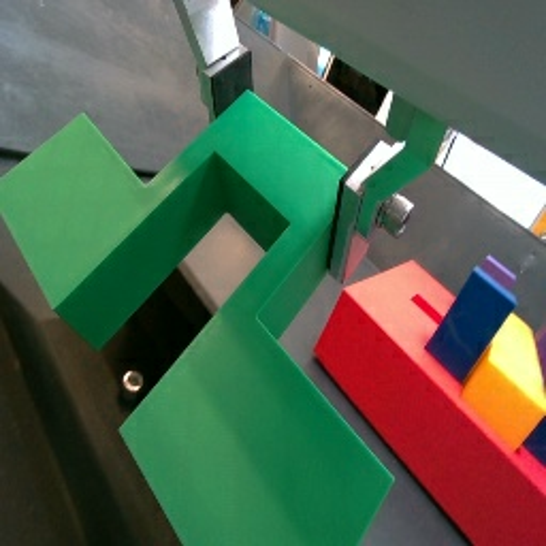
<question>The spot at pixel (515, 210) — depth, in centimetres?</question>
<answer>around 72.5 centimetres</answer>
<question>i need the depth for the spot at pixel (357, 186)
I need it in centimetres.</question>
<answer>around 10.6 centimetres</answer>
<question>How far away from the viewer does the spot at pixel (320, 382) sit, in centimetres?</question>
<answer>around 25.8 centimetres</answer>
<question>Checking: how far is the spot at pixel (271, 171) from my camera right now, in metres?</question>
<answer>around 0.130 metres</answer>
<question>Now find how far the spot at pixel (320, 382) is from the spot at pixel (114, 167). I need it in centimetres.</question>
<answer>around 18.8 centimetres</answer>
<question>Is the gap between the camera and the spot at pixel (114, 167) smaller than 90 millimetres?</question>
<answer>no</answer>
